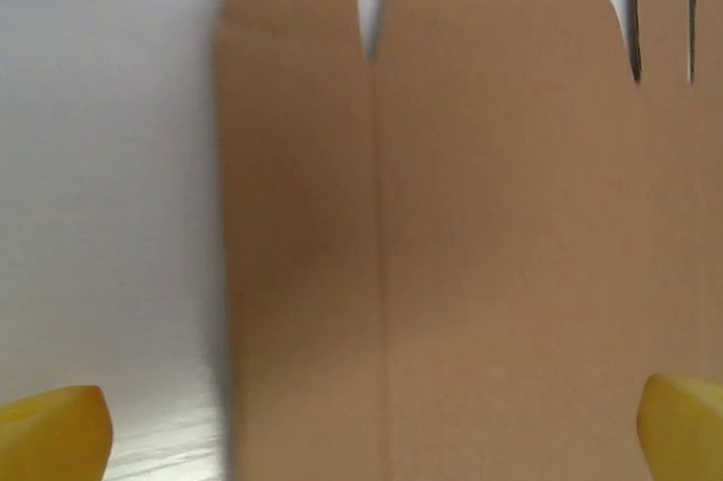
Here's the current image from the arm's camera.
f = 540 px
Is the closest approach of the TCP's axis to the cardboard at (487, 228) within 50 mm? Write 1 for yes and 0 for no.
1
Give the along-axis distance from the fingertip plane to the cardboard at (487, 228).
It's 76 mm.
